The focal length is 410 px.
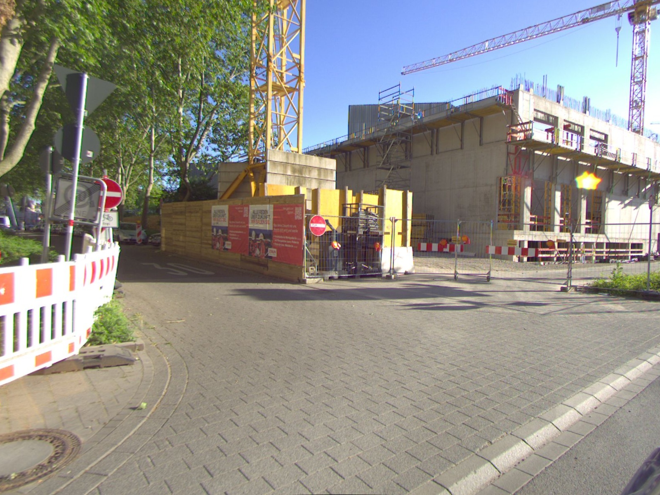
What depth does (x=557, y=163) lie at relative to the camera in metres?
29.4

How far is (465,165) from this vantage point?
100.0 ft

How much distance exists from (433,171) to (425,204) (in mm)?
2672

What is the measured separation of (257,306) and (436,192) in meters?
27.6

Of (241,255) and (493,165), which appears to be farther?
(493,165)

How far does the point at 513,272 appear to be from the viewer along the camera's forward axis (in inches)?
715

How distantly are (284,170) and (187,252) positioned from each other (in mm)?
5907

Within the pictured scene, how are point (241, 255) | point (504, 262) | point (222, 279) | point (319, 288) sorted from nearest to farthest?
1. point (319, 288)
2. point (222, 279)
3. point (241, 255)
4. point (504, 262)

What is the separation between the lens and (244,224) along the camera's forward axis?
1478 cm

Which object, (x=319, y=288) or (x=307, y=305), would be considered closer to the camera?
(x=307, y=305)

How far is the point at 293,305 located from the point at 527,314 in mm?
4566

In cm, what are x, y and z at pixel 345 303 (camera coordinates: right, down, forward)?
(33, 111, 843)

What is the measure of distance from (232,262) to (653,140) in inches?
1695

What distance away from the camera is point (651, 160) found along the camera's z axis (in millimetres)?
34142

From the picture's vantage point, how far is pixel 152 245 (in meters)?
25.5

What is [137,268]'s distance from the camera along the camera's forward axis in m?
13.4

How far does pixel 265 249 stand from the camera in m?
13.6

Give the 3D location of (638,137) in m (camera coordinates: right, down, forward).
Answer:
(28.47, -9.72, 36.84)

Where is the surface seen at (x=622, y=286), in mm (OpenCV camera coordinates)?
(8671, 1105, 11904)

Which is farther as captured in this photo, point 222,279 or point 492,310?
point 222,279

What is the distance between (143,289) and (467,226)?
25790mm

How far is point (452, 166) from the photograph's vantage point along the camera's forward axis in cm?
3155

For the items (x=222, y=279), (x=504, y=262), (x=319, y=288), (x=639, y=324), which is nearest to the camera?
(x=639, y=324)
